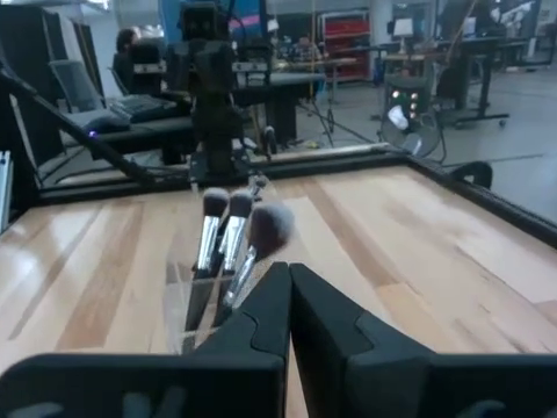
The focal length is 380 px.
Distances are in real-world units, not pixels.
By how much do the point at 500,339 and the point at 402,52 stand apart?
4.509m

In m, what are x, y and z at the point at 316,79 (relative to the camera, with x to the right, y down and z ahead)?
(0.117, -0.408, 1.200)

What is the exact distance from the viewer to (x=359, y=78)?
4342mm

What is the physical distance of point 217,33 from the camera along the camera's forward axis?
1.612 feet

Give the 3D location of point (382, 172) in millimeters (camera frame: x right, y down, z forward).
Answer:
(192, -68, 719)

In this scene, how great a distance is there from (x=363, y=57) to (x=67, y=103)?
3083 mm

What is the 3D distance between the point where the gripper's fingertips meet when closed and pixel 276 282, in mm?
19

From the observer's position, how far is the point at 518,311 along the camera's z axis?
1.139 ft

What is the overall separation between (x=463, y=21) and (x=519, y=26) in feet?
2.377

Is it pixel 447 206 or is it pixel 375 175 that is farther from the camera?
pixel 375 175

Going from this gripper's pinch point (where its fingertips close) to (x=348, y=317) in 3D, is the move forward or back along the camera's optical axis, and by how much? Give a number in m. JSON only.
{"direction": "back", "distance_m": 0.037}

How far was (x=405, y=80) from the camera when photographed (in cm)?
416.1

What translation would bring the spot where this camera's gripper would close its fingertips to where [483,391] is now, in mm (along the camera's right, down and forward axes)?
(17, -1, -71)

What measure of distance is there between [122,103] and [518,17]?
4.775 meters

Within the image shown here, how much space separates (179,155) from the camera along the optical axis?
3.245ft

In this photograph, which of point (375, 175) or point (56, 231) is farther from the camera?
point (375, 175)

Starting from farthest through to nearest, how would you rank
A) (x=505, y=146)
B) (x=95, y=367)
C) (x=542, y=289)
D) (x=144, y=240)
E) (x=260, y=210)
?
(x=505, y=146), (x=144, y=240), (x=542, y=289), (x=260, y=210), (x=95, y=367)

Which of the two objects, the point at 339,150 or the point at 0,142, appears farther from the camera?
the point at 339,150

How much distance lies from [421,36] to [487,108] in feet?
4.033

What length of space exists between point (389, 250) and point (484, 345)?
0.527ft

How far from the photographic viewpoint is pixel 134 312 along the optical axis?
0.364 meters

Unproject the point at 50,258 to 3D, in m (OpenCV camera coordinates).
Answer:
(-0.300, 0.065, 0.474)

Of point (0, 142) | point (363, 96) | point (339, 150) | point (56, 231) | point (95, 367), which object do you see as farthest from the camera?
point (363, 96)

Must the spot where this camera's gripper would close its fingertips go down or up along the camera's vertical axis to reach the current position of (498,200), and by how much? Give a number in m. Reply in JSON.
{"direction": "up", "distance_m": 0.031}

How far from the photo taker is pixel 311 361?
0.079m

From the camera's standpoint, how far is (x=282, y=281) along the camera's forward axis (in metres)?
0.091

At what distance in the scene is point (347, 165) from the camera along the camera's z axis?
738mm
